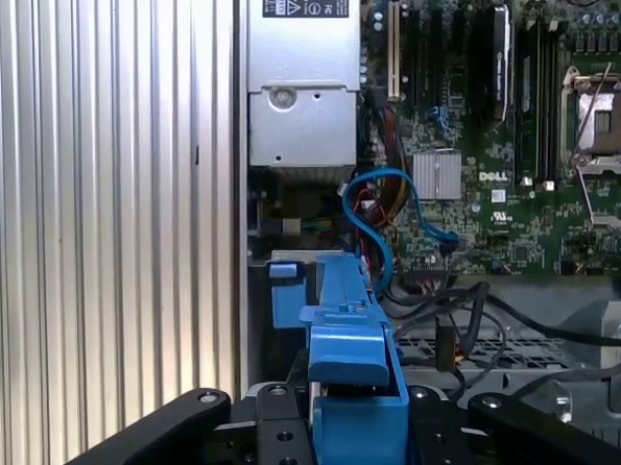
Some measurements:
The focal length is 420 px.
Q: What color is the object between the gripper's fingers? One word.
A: Blue
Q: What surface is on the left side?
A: It is a ridged, silvery metal surface.
Q: Given the blue carrier near (x=355, y=391) and the surface at (x=2, y=337), return the one closer to the camera.
A: The blue carrier near (x=355, y=391) sits closer.
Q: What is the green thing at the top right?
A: A computer motherboard
Q: what's the real distance the surface at (x=192, y=180) to the surface at (x=258, y=3)
(Unit: cm)
A: ~20.3 centimetres
